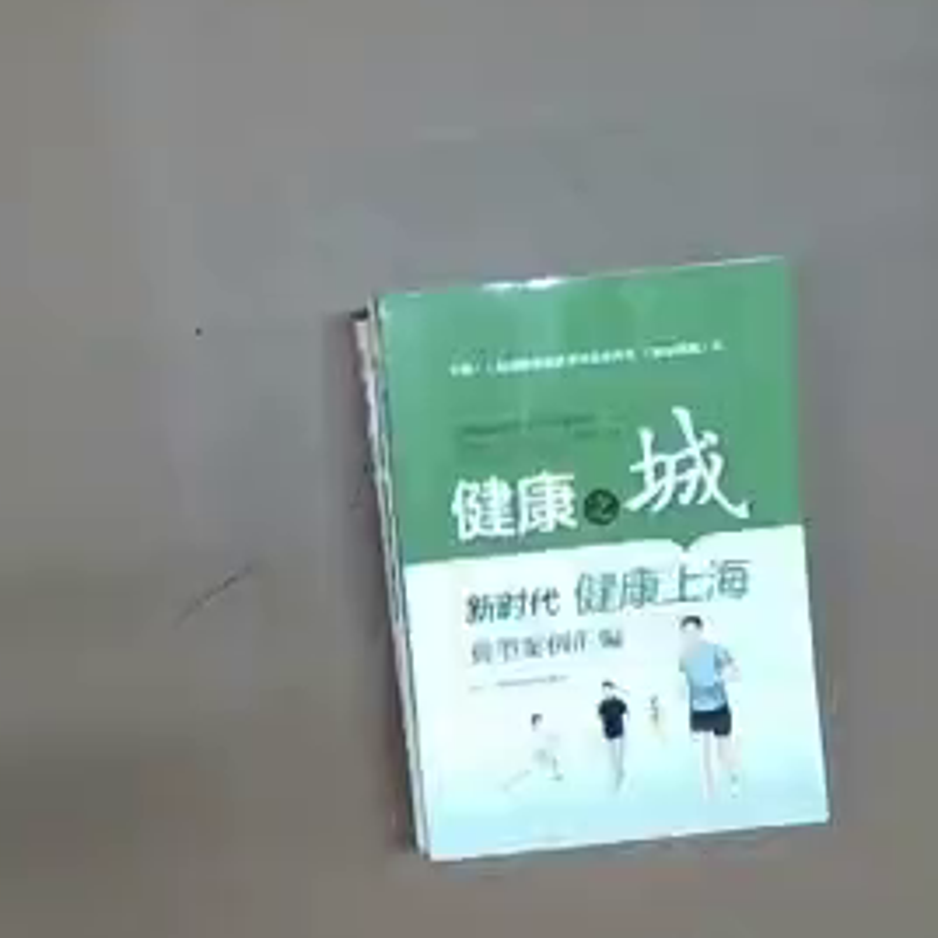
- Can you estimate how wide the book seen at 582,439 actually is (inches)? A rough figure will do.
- 7 in
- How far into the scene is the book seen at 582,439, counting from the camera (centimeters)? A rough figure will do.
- 56 cm
